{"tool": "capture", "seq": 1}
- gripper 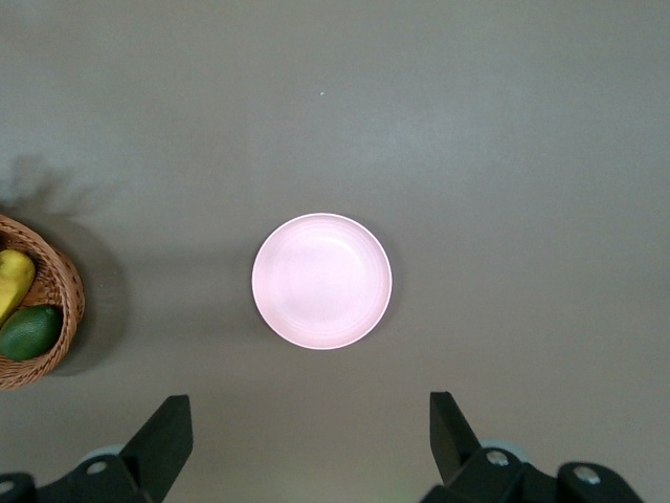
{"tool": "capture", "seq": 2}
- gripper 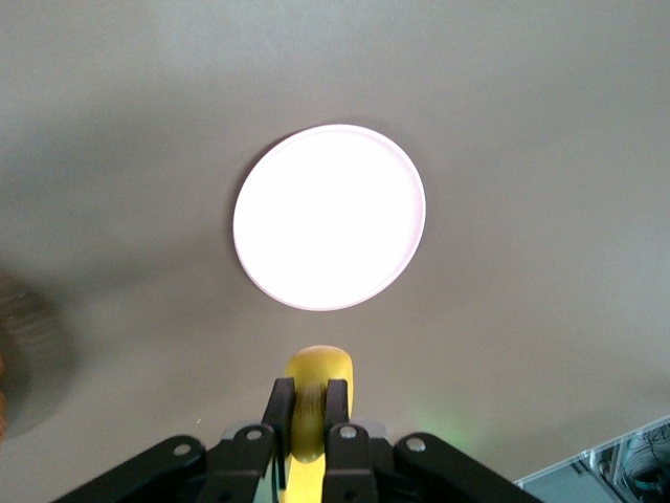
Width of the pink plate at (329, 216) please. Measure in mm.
197 mm

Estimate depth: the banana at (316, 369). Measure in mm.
164 mm

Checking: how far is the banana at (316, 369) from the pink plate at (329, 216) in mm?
264 mm

